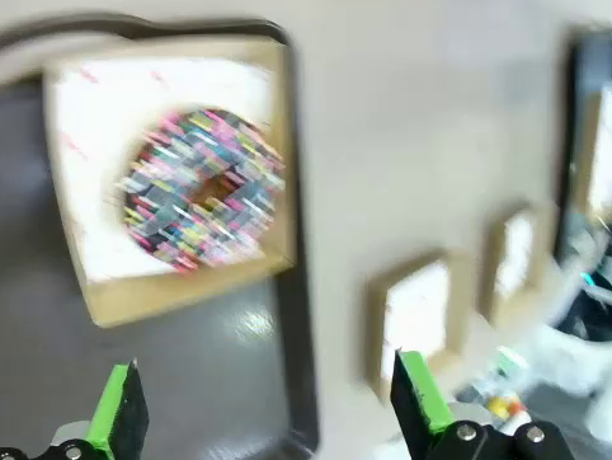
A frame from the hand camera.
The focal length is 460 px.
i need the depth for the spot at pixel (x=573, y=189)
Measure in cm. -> About 65.1 centimetres.
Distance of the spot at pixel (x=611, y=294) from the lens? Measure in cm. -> I'd estimate 211.3 centimetres.
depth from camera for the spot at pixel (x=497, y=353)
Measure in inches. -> It's about 27.5 inches away.
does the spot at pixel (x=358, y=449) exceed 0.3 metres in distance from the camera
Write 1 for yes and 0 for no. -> 1
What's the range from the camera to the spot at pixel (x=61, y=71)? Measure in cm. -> 20.1 centimetres.
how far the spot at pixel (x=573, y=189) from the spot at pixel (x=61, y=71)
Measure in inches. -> They're about 28.0 inches apart.
